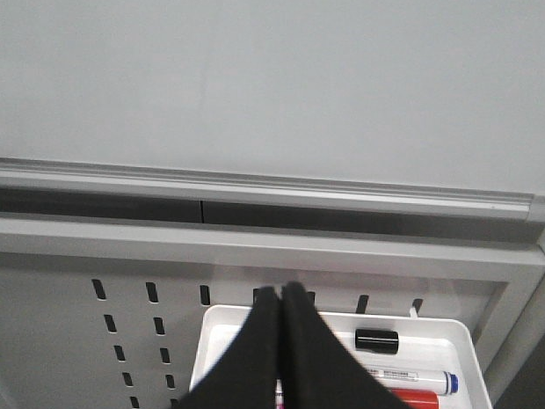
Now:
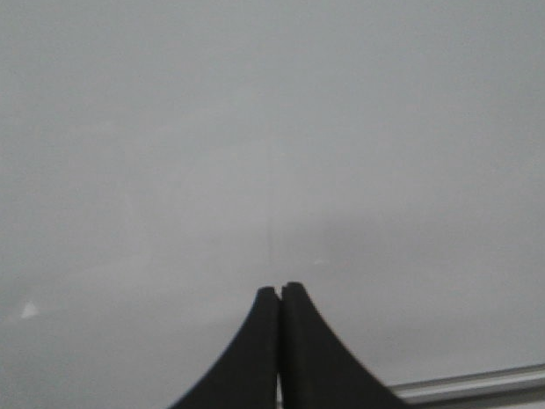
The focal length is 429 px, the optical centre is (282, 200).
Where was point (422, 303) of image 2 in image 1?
[383, 62]
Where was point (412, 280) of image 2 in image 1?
[384, 20]
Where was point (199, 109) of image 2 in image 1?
out of view
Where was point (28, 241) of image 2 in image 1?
out of view
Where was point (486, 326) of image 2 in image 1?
[442, 122]
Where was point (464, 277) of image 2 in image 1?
[446, 36]
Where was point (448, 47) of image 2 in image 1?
out of view
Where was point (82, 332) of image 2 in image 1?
out of view
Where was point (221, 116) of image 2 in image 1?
out of view
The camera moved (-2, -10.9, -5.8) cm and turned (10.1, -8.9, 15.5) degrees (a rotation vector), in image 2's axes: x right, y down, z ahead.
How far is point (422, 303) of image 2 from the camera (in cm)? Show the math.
Match in image 1: (383, 62)
Lens distortion: small
With the camera's turn undone = (383, 62) rotated by (-10.1, 8.9, -15.5) degrees = (418, 107)
Parallax in y = 107 - 303 = -196 px
Pixels from centre = 107 - 200 = -93 px
Depth = (focal length * move down - pixels from centre * move ahead) / parallax = (429 * (-10.9) - (-93) * (-5.8)) / (-196) = (-4676.1 - 539.4) / (-196) = -5215.5 / (-196) = 26.6 cm
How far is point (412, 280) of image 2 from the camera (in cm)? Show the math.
Match in image 1: (384, 20)
Lens distortion: small
With the camera's turn undone = (384, 20) rotated by (-10.1, 8.9, -15.5) degrees = (406, 69)
Parallax in y = 69 - 280 = -211 px
Pixels from centre = 69 - 200 = -131 px
Depth = (focal length * move down - pixels from centre * move ahead) / parallax = (429 * (-10.9) - (-131) * (-5.8)) / (-211) = (-4676.1 - 759.8) / (-211) = -5435.9 / (-211) = 25.8 cm
